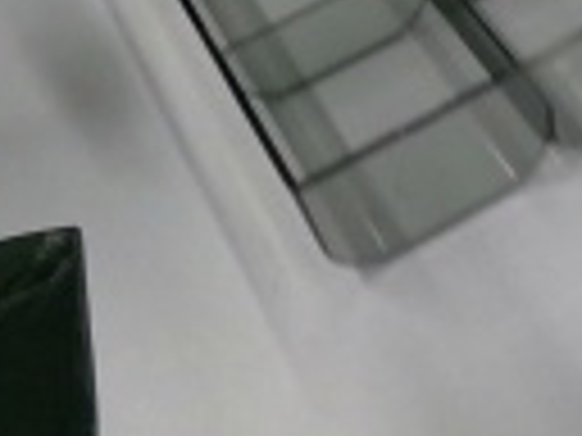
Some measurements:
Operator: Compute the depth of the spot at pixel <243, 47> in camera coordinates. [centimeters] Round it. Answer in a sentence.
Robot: The spot at pixel <243, 47> has a depth from the camera of 25 centimeters.
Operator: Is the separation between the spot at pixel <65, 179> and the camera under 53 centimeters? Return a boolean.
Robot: true
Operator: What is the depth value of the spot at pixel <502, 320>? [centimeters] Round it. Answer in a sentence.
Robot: Seen from the camera, the spot at pixel <502, 320> lies at a depth of 23 centimeters.
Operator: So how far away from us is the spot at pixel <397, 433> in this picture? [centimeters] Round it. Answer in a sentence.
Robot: From the lens, the spot at pixel <397, 433> is about 22 centimeters away.
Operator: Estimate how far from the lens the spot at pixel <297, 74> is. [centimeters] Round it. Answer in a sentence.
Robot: The distance from the camera to the spot at pixel <297, 74> is 27 centimeters.
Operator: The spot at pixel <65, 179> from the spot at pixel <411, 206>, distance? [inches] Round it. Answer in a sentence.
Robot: The estimated distance from the spot at pixel <411, 206> to the spot at pixel <65, 179> is 4 inches.
